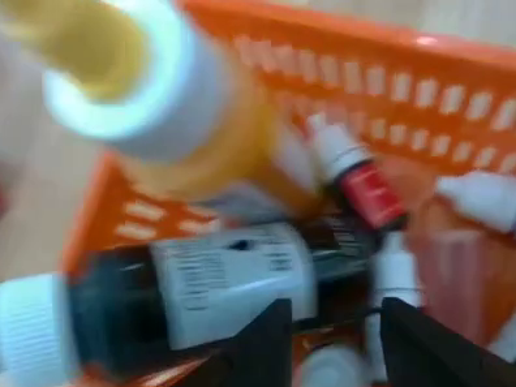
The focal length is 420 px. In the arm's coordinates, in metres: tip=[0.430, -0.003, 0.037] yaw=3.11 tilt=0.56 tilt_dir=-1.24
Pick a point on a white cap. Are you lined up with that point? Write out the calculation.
White cap: at (34, 332)
Going straight down, the gripper lands at: (336, 312)
Offset right in the picture ≈ -0.060 m
Offset up in the picture ≈ -0.005 m
Picture right, in the arm's axes = (cos(yaw), sin(yaw)) = (cos(3.11), sin(3.11)) = (-1.000, 0.032)
Picture up, in the arm's axes = (-sin(yaw), cos(yaw)) = (-0.032, -1.000)
Move = offset right × picture right + offset up × picture up = -0.060 × (-1.000, 0.032) + (-0.005) × (-0.032, -1.000) = (0.060, 0.003) m
New position = tip + move = (0.430, -0.003) + (0.060, 0.003) = (0.490, 0.000) m
Length of the move = √(0.060² + 0.003²) = 0.060 m
Lined up (within 0.02 m)? 0.060 ≥ 0.02, so no
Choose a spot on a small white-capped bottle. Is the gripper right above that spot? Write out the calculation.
Small white-capped bottle: at (331, 386)
Going straight down, the gripper lands at: (336, 312)
Offset right in the picture ≈ -0.002 m
Offset up in the picture ≈ -0.021 m
Picture right, in the arm's axes = (cos(yaw), sin(yaw)) = (cos(3.11), sin(3.11)) = (-1.000, 0.032)
Picture up, in the arm's axes = (-sin(yaw), cos(yaw)) = (-0.032, -1.000)
Move = offset right × picture right + offset up × picture up = -0.002 × (-1.000, 0.032) + (-0.021) × (-0.032, -1.000) = (0.003, 0.021) m
New position = tip + move = (0.430, -0.003) + (0.003, 0.021) = (0.433, 0.018) m
Length of the move = √(0.003² + 0.021²) = 0.021 m
Lined up (within 0.02 m)? 0.021 ≥ 0.02, so no
